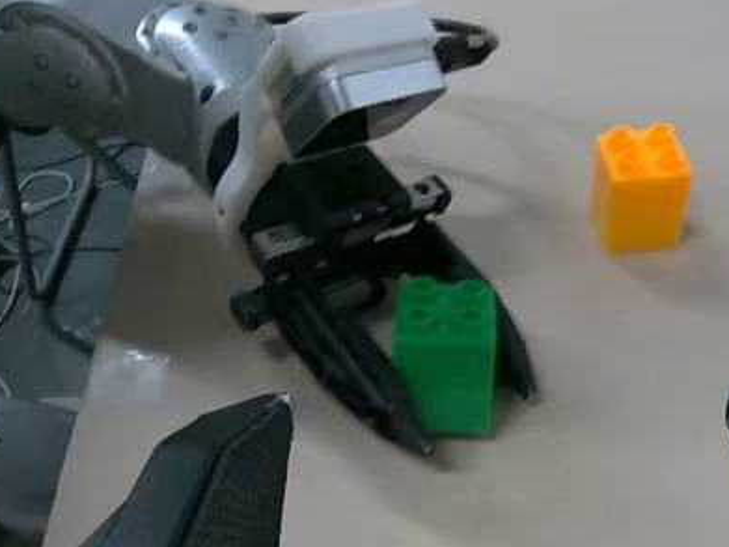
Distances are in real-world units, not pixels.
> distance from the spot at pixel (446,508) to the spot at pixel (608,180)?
My estimate is 13 centimeters.
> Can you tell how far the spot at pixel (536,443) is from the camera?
The spot at pixel (536,443) sits about 22 centimeters away.
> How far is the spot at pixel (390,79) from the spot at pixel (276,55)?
3 centimeters or so.
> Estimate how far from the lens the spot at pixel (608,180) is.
Roughly 26 centimeters.
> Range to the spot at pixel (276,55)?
Around 22 centimeters.
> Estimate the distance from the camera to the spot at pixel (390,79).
Its depth is about 21 centimeters.
